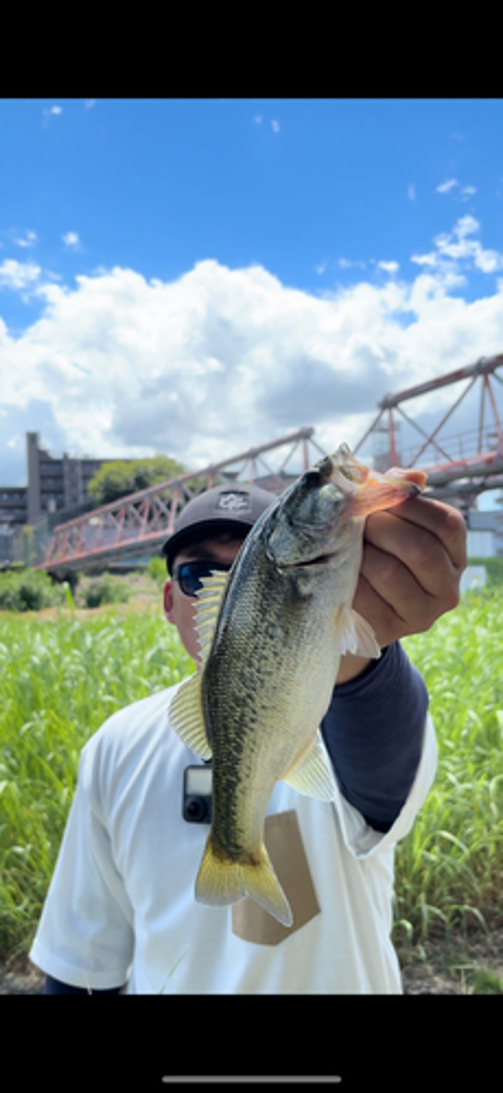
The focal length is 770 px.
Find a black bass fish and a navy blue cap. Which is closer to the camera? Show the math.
Black bass fish: pixel (276, 663), depth ≈ 55.9 cm
Navy blue cap: pixel (217, 514), depth ≈ 100.5 cm
Comparison: 55.9 < 100.5
Closer: black bass fish
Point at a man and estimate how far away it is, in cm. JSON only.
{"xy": [302, 836], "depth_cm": 103.8}
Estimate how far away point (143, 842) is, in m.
1.058
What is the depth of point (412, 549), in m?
0.606
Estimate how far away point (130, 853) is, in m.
1.068
